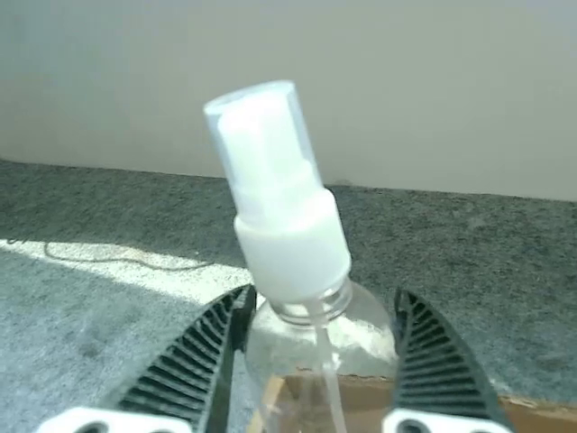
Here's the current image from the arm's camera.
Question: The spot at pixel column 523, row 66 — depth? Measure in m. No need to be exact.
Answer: 0.22

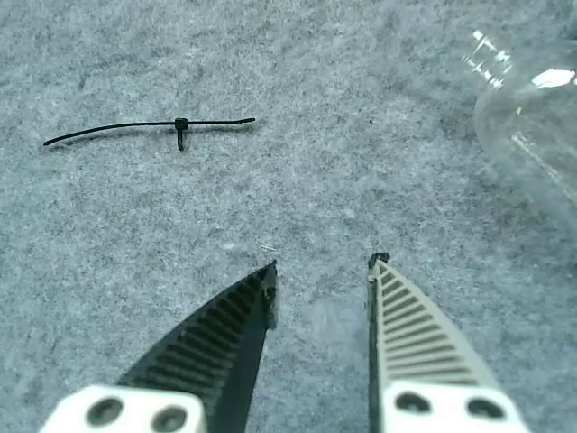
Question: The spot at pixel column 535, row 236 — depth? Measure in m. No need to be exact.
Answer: 0.14

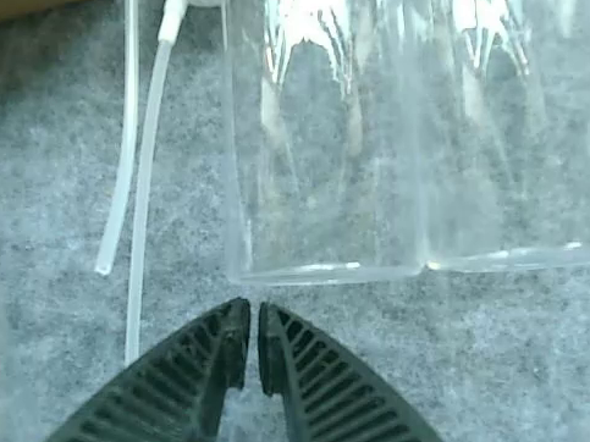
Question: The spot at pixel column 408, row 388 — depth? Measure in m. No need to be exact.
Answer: 0.13

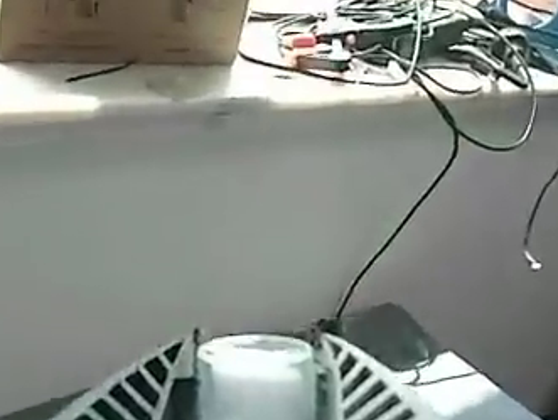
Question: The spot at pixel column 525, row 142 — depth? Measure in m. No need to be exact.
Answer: 0.70

